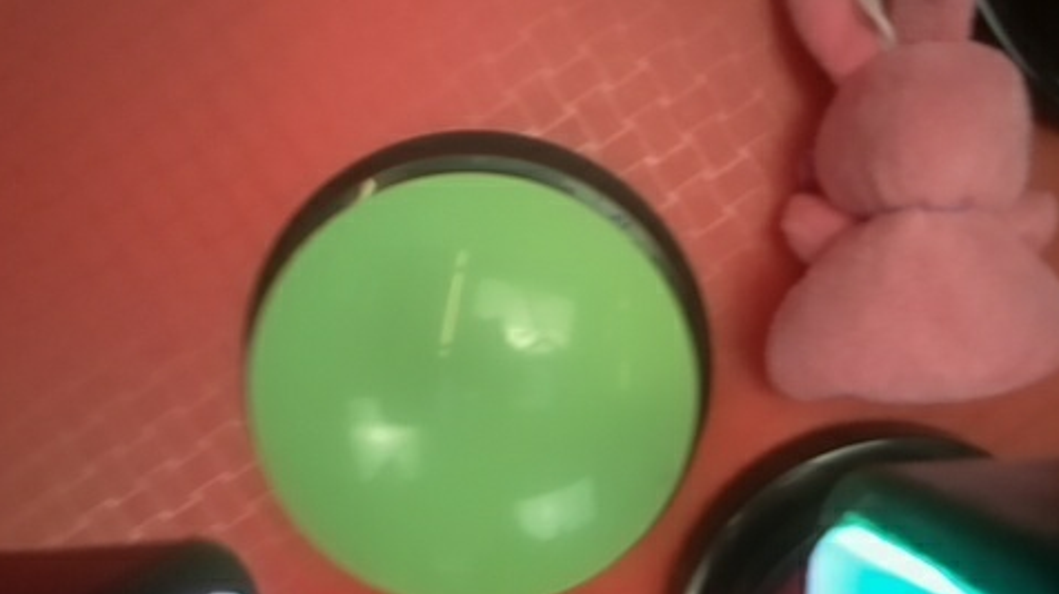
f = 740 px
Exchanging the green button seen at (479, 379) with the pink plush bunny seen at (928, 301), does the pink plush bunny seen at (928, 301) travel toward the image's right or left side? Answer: left
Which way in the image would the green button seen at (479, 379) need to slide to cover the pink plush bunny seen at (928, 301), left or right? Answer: right
